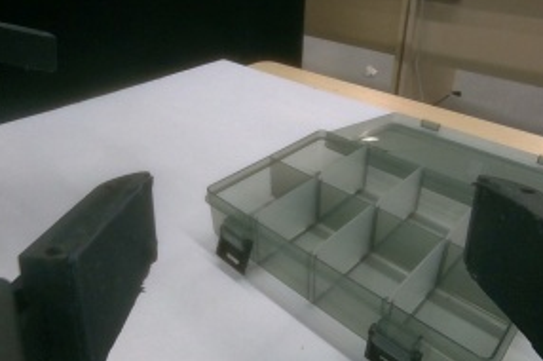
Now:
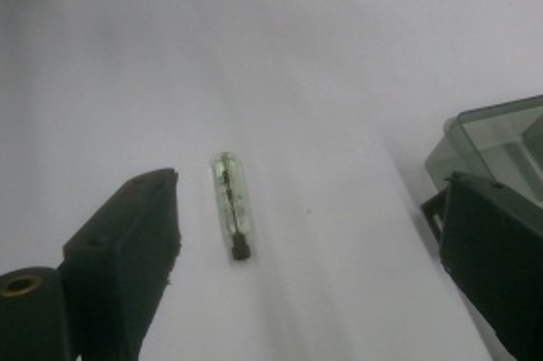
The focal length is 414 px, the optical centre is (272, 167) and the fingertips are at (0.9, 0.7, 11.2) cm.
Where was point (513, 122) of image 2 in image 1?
[254, 186]
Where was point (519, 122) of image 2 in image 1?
[258, 185]
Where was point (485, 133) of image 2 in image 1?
[240, 198]
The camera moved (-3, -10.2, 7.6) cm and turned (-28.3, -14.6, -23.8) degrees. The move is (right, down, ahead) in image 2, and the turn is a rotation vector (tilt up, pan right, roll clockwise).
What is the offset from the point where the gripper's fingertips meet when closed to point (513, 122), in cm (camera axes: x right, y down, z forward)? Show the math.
In image 1: (254, 186)
Lens distortion: small
Without the rotation = (254, 186) rotated by (28.3, 14.6, 23.8) degrees = (404, -15)
Disparity in y = -15 − 122 = -137 px
Pixels from centre = -15 − 167 = -182 px
Depth = (focal length × move down − pixels from centre × move ahead) / disparity = (414 × (-10.2) − (-182) × 7.6) / (-137) = (-4222.8 − (-1383.2)) / (-137) = -2839.6 / (-137) = 20.7 cm
Right of the camera = (x − centre x) × depth / focal length = (513 − 272) × 20.7 / 414 = 12.0 cm
Down from the camera = (y − centre y) × depth / focal length = (122 − 167) × 20.7 / 414 = -2.2 cm
From the fingertips = (right, down, depth) − fingertips = (12.0, -2.2, 20.7) − (0.9, 0.7, 11.2) = (11.1, -2.9, 9.5) cm
Between the fingers? no
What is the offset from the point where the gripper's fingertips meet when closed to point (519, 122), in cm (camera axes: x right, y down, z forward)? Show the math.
In image 1: (258, 185)
Lens distortion: small
Without the rotation = (258, 185) rotated by (28.3, 14.6, 23.8) degrees = (408, -14)
Disparity in y = -14 − 122 = -136 px
Pixels from centre = -14 − 167 = -181 px
Depth = (focal length × move down − pixels from centre × move ahead) / disparity = (414 × (-10.2) − (-181) × 7.6) / (-136) = (-4222.8 − (-1375.6)) / (-136) = -2847.2 / (-136) = 20.9 cm
Right of the camera = (x − centre x) × depth / focal length = (519 − 272) × 20.9 / 414 = 12.5 cm
Down from the camera = (y − centre y) × depth / focal length = (122 − 167) × 20.9 / 414 = -2.3 cm
From the fingertips = (right, down, depth) − fingertips = (12.5, -2.3, 20.9) − (0.9, 0.7, 11.2) = (11.6, -3.0, 9.7) cm
Between the fingers? no
